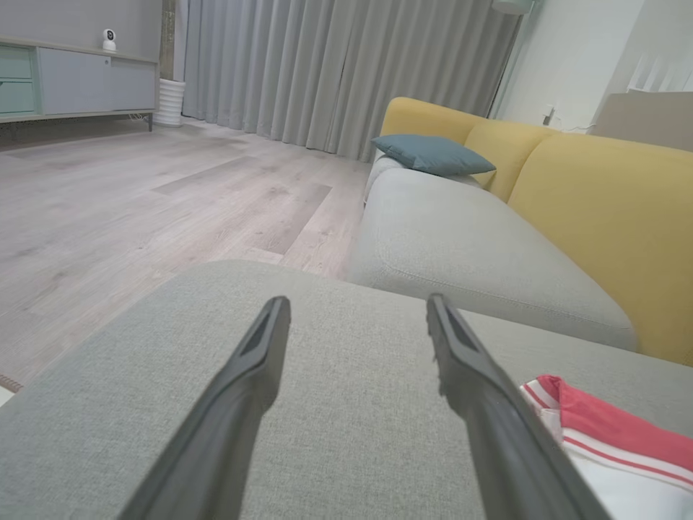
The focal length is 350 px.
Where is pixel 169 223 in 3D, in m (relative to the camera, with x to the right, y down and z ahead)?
(-0.681, -0.140, 1.372)

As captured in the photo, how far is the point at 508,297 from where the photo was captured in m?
0.634

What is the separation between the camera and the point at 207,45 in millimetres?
3499

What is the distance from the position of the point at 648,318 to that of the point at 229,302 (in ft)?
2.620

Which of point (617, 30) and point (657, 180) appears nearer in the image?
point (657, 180)

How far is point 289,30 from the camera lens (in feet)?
11.012

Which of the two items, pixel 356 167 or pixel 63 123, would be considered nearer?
pixel 63 123

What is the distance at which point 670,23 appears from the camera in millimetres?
1437

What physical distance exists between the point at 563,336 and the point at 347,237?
1230 millimetres

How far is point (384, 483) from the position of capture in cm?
22.2

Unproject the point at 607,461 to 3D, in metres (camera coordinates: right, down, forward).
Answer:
(0.184, 0.142, 0.230)

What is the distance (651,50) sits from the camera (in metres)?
1.486

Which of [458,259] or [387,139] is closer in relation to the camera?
[458,259]

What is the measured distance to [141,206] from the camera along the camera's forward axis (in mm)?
1467

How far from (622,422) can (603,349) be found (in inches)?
9.55

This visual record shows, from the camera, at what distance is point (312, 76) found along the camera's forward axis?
348.1 centimetres

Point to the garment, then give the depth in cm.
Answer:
(624, 448), 23.6 cm

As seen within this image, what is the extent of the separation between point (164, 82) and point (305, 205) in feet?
6.313
